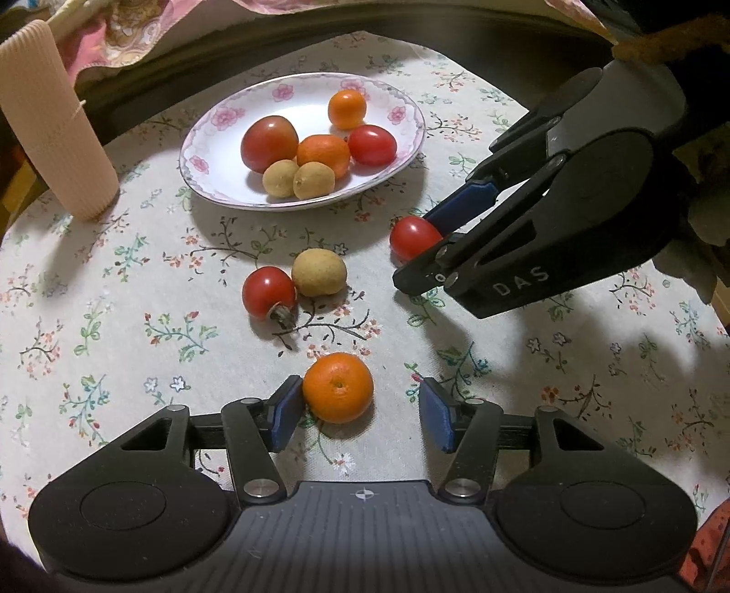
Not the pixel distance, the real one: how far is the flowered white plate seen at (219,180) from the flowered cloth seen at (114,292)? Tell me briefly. I'd say 108 millimeters.
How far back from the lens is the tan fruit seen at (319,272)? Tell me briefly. Around 172 millimeters.
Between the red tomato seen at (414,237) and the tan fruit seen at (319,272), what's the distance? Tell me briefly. Just about 55 millimeters.
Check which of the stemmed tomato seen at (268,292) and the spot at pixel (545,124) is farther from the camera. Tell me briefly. The stemmed tomato seen at (268,292) is more distant.
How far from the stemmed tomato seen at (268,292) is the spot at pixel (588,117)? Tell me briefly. That's roughly 158 millimeters.
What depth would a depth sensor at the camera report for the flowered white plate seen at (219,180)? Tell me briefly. 217 millimeters from the camera.
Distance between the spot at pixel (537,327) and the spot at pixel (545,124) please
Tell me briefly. Somewhere around 113 millimeters.
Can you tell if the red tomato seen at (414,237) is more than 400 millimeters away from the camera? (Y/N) N
